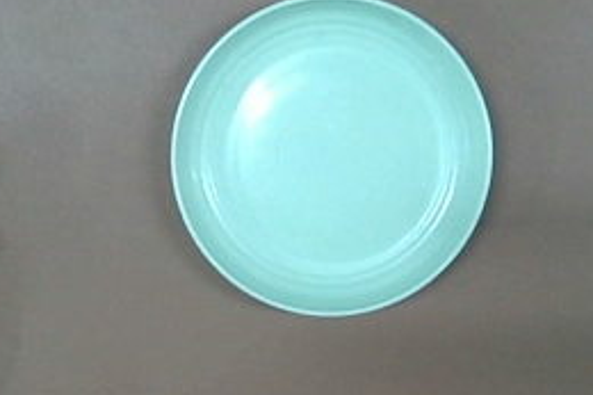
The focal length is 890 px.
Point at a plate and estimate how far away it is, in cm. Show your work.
Position in the image: (334, 135)
Opposite edges: (172, 155), (491, 155)
Size in the image = 491 - 172 = 319 px
True size ≈ 19.8 cm
Depth = focal length * true size / size in the image = 890 * 19.8 / 319 = 55.2 cm
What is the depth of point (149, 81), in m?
0.567
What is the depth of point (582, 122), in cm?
56.2
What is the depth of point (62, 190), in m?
0.582
